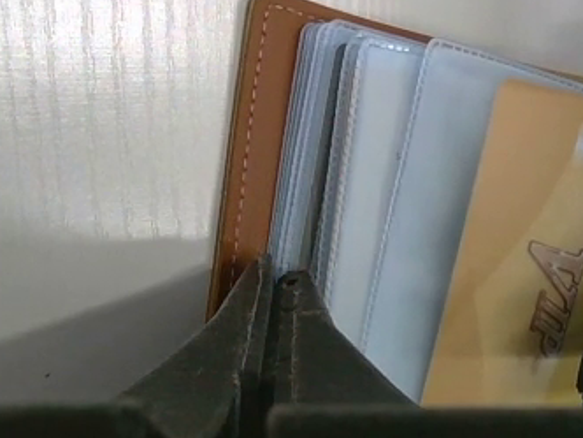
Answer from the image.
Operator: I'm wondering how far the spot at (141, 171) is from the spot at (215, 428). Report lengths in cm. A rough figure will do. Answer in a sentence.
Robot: Between the spot at (215, 428) and the spot at (141, 171), the distance is 8 centimetres.
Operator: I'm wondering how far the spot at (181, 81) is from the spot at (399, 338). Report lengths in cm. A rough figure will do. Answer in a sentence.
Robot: Between the spot at (399, 338) and the spot at (181, 81), the distance is 8 centimetres.
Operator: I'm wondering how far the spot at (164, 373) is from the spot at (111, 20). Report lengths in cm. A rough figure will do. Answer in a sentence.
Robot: Between the spot at (111, 20) and the spot at (164, 373), the distance is 7 centimetres.
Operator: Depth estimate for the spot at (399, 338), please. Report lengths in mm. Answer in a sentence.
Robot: The spot at (399, 338) has a depth from the camera of 162 millimetres.
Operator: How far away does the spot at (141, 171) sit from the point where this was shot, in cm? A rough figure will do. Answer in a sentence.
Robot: Measured from the camera, the spot at (141, 171) is 14 centimetres away.
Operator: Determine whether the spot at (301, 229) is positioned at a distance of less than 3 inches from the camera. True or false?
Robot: False
